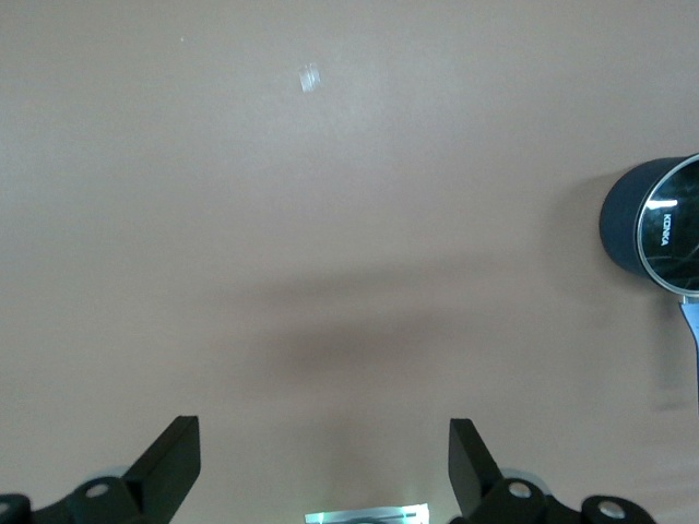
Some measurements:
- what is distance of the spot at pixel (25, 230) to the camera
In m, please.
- 0.56 m
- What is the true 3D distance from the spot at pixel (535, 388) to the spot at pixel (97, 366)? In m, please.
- 0.64 m
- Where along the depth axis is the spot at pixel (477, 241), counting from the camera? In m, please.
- 0.57 m
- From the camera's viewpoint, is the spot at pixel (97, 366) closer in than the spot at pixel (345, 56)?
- no
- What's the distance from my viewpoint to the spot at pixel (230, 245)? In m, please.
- 0.57 m
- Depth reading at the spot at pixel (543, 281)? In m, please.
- 0.58 m
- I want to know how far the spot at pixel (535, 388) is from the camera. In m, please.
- 0.61 m
